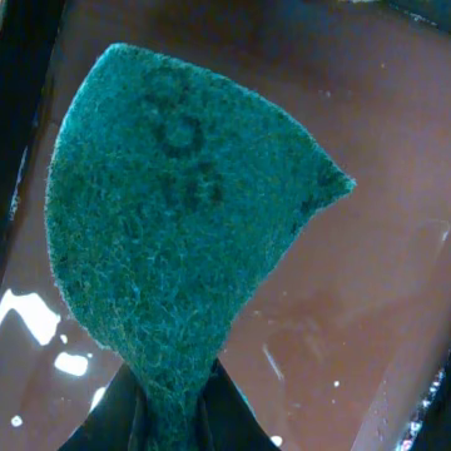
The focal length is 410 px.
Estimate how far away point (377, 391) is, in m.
0.161
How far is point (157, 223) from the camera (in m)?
0.074
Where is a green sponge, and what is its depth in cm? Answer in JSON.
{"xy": [194, 177], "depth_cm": 7.4}
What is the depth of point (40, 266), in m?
0.140
